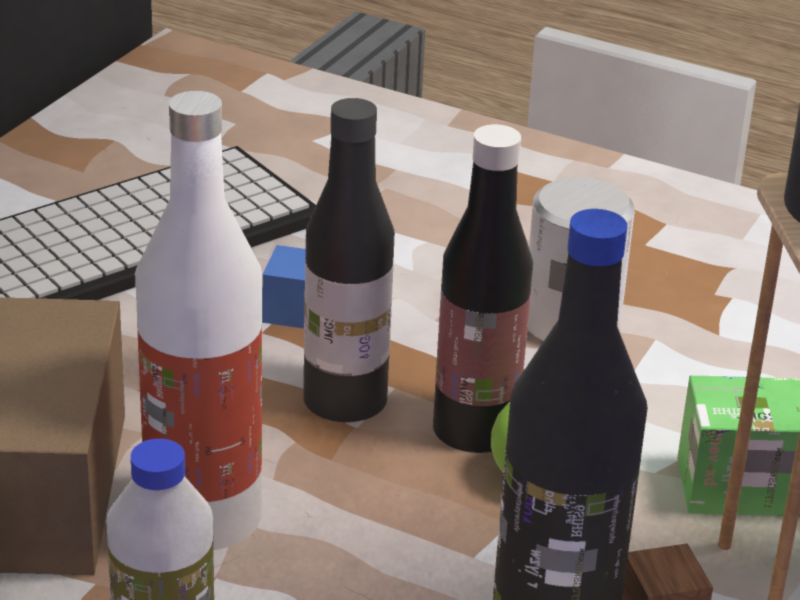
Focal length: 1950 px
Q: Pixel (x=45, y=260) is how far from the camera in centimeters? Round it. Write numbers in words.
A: One hundred forty-nine centimetres
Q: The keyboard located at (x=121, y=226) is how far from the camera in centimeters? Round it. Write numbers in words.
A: One hundred fifty-four centimetres
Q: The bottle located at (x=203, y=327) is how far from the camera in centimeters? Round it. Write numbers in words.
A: One hundred fifteen centimetres
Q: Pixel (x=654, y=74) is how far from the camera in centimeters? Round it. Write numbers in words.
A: Two hundred seventy-six centimetres
